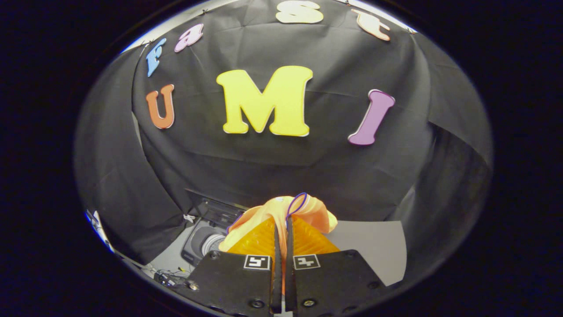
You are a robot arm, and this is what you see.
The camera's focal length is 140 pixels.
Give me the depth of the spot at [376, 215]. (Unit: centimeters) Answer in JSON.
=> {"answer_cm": 67.4}
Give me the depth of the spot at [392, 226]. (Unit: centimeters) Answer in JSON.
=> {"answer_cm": 29.2}
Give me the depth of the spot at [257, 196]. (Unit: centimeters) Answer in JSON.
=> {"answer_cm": 79.2}
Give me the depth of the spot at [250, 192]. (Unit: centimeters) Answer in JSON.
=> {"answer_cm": 78.7}
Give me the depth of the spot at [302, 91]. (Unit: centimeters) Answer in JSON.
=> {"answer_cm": 43.0}
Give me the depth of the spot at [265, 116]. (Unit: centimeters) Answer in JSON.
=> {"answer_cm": 50.0}
